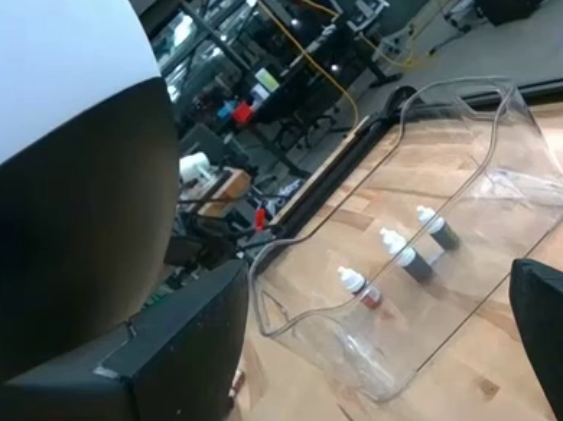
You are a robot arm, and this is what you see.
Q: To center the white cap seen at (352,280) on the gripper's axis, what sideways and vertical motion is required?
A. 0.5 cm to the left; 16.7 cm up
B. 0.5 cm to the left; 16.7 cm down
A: B.
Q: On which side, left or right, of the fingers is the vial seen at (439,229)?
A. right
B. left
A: A.
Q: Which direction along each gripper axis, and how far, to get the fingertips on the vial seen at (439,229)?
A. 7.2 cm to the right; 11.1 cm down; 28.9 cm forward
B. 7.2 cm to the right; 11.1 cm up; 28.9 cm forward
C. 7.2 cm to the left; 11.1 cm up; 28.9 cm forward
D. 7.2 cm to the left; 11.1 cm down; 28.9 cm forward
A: A.
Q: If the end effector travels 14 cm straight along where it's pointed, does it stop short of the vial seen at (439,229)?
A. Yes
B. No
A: A.
